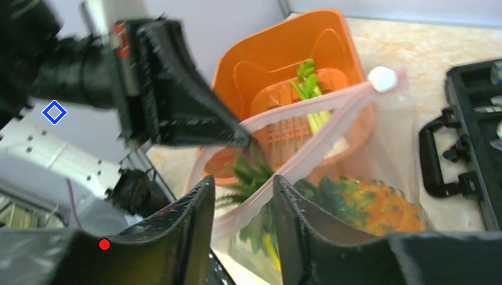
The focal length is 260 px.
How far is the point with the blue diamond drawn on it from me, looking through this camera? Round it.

26 inches.

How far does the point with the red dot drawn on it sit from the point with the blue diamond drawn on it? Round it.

32 inches.

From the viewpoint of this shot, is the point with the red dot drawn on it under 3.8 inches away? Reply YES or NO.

YES.

